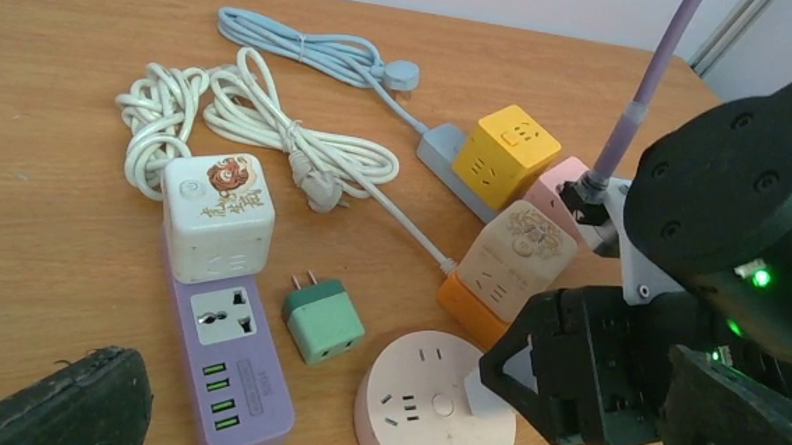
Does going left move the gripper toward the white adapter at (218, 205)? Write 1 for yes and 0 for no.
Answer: 1
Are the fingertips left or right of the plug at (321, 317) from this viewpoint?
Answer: Right
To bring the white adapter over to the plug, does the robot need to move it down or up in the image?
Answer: Down
